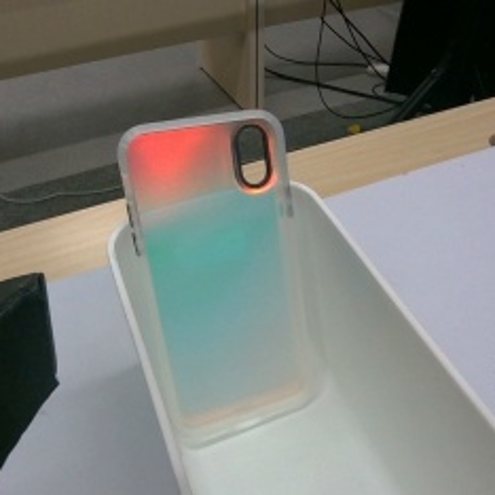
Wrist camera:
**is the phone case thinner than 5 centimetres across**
no

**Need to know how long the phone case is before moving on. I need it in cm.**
about 15.3 centimetres

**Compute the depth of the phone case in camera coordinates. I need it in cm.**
about 21.5 centimetres

